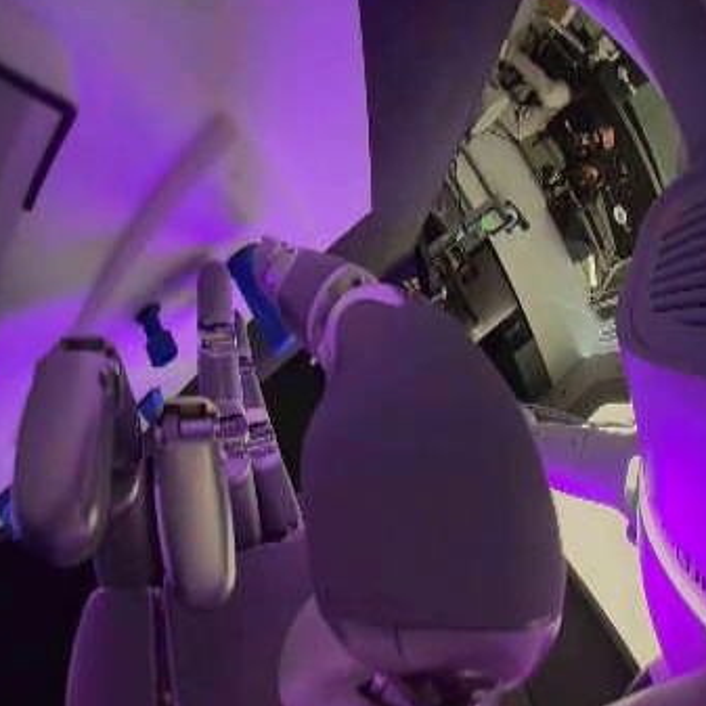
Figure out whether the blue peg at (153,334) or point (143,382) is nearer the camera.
the blue peg at (153,334)
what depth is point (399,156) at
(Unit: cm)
18.1 cm
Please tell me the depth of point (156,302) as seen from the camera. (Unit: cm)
10.2 cm
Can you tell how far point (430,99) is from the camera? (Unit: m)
0.145 m
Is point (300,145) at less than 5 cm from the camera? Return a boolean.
false
